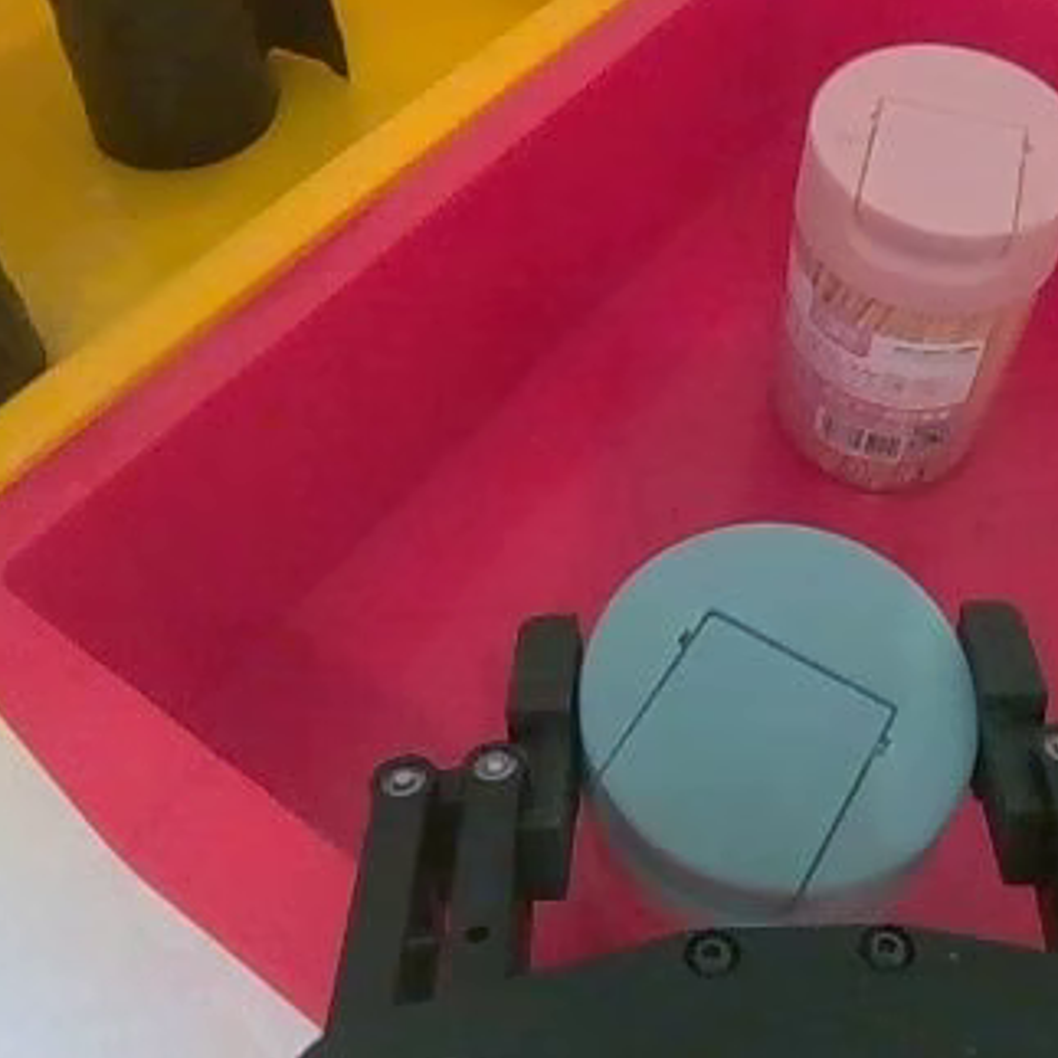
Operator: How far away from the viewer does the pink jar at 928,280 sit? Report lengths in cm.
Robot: 21.8 cm.
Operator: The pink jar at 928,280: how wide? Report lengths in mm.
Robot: 46 mm.
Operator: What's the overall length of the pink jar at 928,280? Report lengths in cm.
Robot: 8.9 cm.
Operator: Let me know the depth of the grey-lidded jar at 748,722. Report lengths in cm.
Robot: 15.3 cm.
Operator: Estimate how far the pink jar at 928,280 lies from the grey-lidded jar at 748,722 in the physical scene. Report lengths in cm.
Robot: 9.3 cm.
